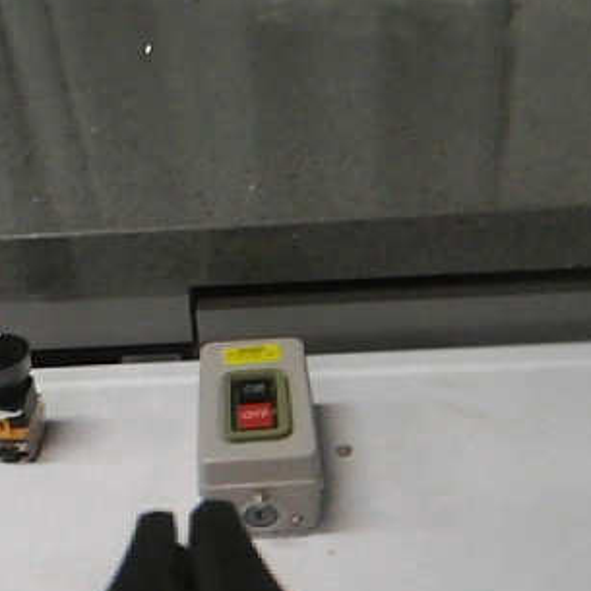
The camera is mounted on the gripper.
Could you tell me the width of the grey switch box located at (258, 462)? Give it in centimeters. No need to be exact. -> 6 cm.
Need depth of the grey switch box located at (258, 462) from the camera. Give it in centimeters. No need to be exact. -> 44 cm.
